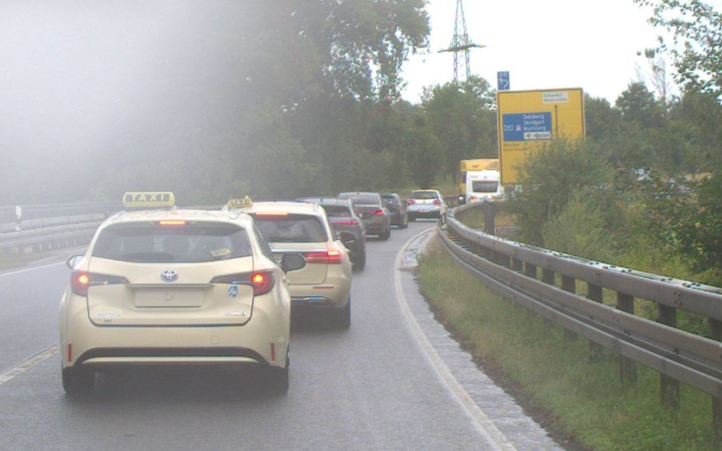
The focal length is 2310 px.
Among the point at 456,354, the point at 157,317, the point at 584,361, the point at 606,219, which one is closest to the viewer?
the point at 157,317

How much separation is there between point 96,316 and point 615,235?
30.8 m

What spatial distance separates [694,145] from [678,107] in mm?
481

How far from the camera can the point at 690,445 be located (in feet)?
41.5

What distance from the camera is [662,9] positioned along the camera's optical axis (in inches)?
1007

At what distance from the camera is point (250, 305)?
1701cm

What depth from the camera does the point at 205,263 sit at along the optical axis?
16.9m

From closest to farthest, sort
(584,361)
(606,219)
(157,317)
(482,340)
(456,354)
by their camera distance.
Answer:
(157,317) → (584,361) → (456,354) → (482,340) → (606,219)

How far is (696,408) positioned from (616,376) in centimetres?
462

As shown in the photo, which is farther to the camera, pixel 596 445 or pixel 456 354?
pixel 456 354

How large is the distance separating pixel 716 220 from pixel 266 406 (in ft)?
29.3

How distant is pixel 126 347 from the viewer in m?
16.9

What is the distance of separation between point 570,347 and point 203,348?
5.01 meters

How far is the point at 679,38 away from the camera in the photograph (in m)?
25.1

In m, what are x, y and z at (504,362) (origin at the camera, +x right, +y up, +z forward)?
(1.31, -1.24, 21.12)

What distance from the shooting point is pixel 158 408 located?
1710 cm

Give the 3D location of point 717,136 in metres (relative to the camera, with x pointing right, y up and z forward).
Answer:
(3.79, 0.94, 24.76)

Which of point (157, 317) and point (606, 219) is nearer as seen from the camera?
point (157, 317)

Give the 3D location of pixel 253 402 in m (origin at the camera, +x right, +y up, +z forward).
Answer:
(-0.81, -1.32, 17.31)

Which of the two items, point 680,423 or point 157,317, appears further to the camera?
point 157,317

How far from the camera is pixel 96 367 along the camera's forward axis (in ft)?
56.5

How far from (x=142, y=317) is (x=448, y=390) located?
283cm

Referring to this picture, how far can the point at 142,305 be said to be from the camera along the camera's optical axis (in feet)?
55.8
